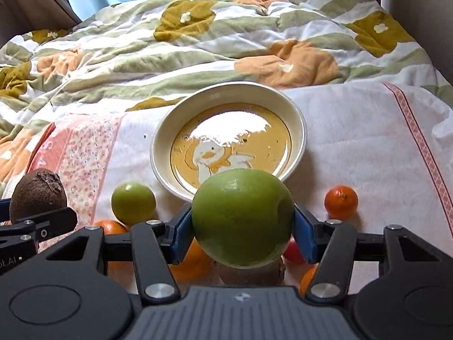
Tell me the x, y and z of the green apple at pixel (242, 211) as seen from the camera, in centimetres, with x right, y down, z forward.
(0.1, 2.8, 11.1)
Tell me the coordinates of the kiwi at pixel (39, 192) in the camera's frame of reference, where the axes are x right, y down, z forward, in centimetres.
(-13.9, 3.5, 15.6)
